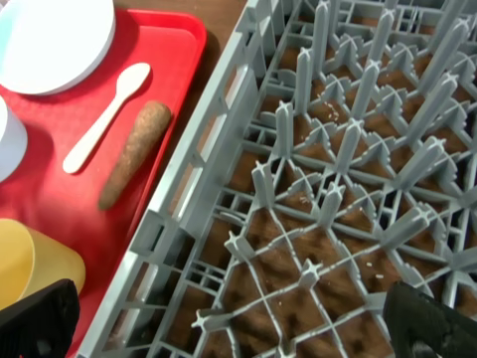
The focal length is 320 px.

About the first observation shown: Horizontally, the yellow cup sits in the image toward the left.
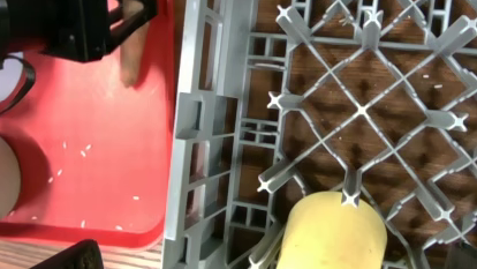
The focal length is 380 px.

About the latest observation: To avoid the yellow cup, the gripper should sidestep left.
